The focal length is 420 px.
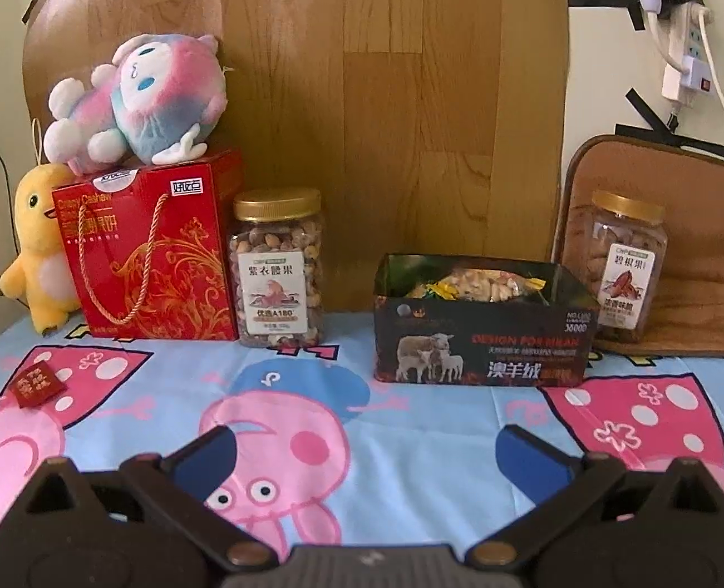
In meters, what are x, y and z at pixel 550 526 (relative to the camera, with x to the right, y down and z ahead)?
(0.034, 0.041, 0.059)

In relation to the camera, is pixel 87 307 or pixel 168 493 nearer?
pixel 168 493

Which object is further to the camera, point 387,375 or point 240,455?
point 387,375

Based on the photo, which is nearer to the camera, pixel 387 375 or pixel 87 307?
pixel 387 375

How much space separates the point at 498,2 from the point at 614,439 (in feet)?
1.519

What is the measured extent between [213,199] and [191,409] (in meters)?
0.190

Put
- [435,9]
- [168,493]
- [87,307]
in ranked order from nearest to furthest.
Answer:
[168,493]
[435,9]
[87,307]

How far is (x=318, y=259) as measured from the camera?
1.334 ft

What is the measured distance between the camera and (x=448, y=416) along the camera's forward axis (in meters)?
0.320

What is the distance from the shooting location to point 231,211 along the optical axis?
15.82 inches

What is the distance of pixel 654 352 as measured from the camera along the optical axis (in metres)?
0.381

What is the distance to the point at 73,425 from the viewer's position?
0.296 meters

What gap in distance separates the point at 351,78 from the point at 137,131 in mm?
237

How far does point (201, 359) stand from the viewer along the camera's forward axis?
0.395 meters

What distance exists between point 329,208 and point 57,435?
1.282 ft

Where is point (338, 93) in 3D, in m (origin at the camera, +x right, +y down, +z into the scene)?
(-0.028, -0.230, 0.436)

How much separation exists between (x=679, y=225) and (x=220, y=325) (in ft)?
1.971

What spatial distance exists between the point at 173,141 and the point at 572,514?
16.36 inches

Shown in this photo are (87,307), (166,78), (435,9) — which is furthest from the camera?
(87,307)

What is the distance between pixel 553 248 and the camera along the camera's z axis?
19.67 inches

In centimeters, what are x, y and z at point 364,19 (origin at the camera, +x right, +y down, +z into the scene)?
(0.1, -30.9, 39.1)

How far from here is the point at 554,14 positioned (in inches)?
14.41

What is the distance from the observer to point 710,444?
0.833ft
